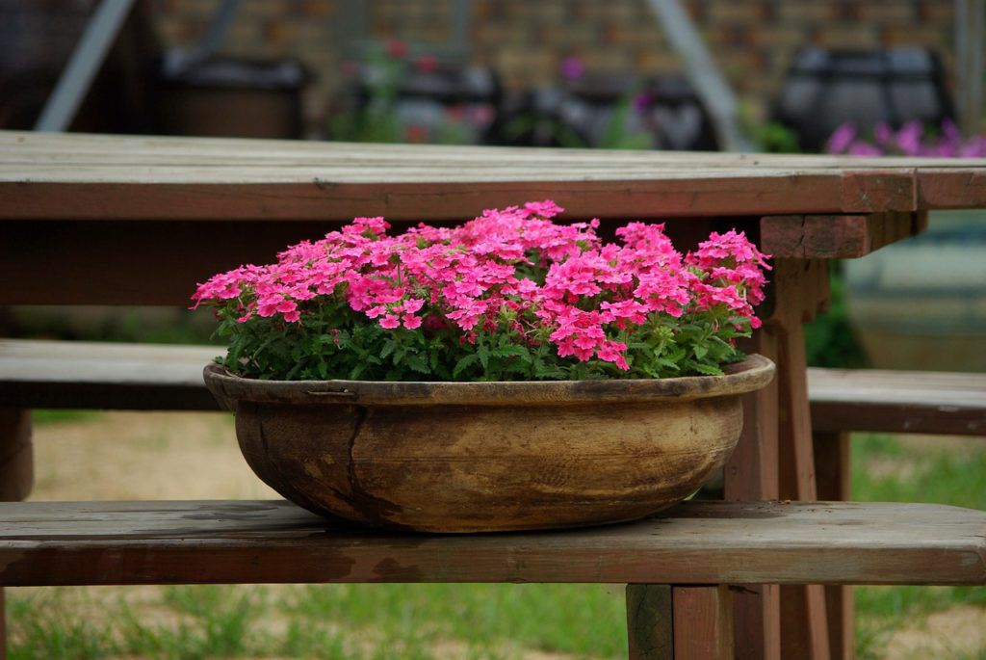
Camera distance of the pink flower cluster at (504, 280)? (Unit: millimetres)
1785mm
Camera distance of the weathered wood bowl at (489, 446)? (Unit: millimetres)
1732mm
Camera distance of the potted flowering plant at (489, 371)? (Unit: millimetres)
1760mm
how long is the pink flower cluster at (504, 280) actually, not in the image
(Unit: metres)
0.51m
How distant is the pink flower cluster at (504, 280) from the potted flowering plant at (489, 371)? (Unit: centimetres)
9cm
